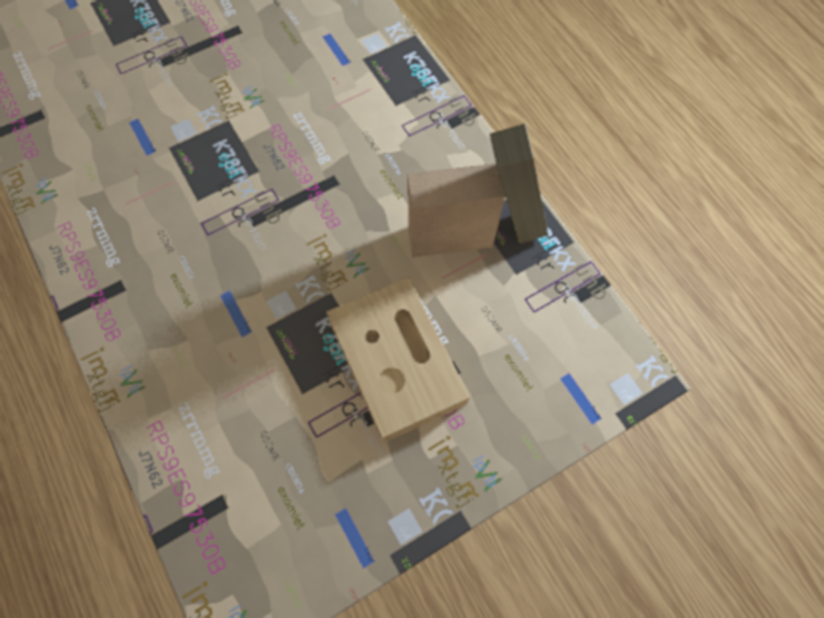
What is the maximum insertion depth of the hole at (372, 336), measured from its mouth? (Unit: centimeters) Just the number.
1.5
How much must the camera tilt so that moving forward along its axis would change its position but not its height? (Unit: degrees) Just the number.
69
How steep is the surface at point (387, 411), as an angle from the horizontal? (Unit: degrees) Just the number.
0
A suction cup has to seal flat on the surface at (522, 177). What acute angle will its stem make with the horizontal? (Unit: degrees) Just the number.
0
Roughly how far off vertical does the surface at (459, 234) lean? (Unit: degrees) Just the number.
0
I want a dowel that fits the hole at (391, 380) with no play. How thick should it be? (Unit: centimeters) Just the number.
3.0
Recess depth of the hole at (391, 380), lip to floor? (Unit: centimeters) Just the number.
0.6
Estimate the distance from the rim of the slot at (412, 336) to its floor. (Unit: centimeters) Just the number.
2.4
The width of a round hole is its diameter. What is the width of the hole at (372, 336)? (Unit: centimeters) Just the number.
1.7
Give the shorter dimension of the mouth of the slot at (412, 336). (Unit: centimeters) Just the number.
2.0
